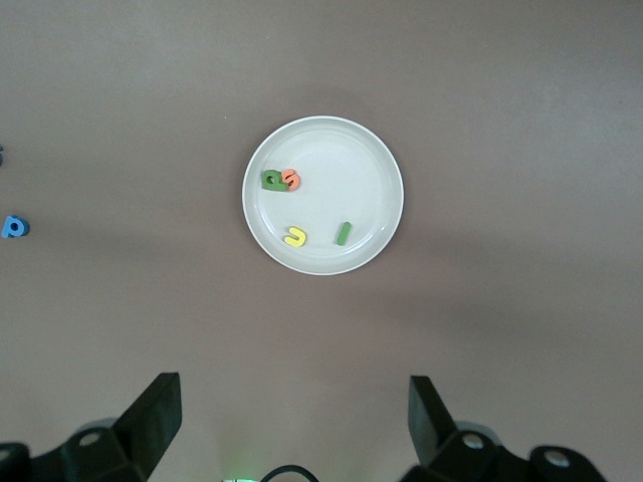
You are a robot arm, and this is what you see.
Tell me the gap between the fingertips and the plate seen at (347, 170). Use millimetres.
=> 359 mm
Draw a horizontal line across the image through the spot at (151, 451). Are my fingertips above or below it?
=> above
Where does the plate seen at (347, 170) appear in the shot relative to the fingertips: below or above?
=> above
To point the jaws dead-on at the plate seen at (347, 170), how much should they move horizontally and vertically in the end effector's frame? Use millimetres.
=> right by 43 mm; up by 112 mm
